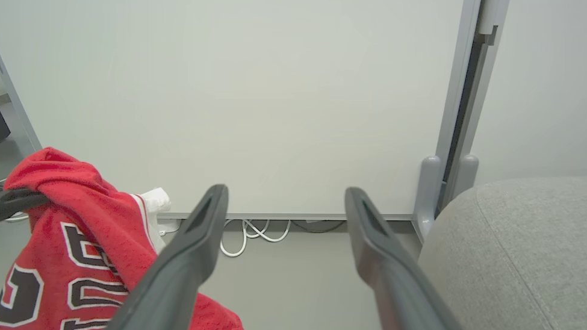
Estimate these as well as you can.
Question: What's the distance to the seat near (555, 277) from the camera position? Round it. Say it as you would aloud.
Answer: nine inches

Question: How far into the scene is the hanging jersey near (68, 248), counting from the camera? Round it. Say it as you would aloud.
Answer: seven inches

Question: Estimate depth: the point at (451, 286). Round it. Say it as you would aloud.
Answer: thirteen inches

